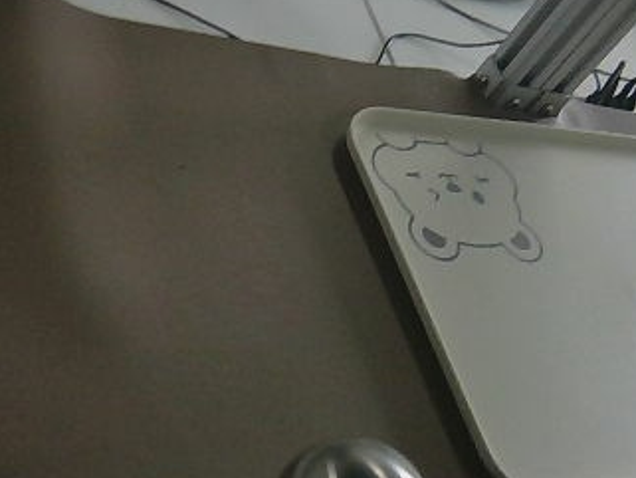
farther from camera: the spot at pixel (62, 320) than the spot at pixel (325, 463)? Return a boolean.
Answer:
true
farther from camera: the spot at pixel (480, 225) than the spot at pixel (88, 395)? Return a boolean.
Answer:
true
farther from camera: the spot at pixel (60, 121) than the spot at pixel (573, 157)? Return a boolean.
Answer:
false
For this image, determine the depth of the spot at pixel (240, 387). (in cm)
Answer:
42.6 centimetres
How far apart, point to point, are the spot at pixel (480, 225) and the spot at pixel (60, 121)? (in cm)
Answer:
25.7 centimetres
